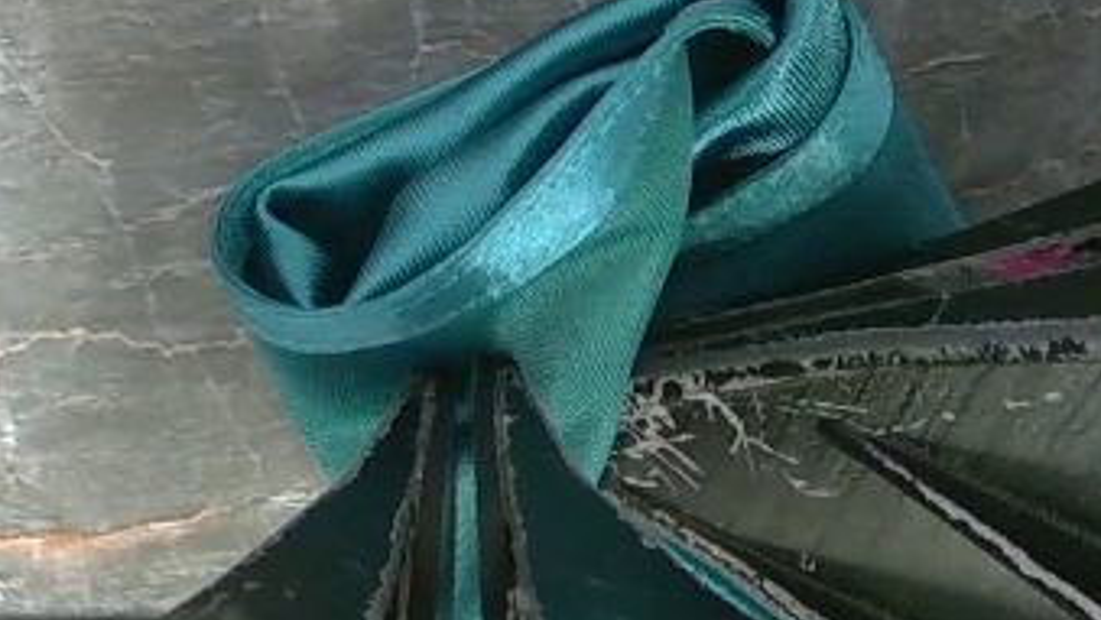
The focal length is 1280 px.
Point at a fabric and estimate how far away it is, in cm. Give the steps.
Position in the image: (703, 147)
Endpoints: (279, 394), (895, 93)
Apparent size = √((895 - 279)² + (394 - 93)²) = 686 px
True size ≈ 7.7 cm
Depth = focal length · true size / apparent size = 1280 · 7.7 / 686 = 14.4 cm
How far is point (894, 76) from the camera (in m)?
0.160
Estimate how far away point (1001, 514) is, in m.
0.125
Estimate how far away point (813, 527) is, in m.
0.139
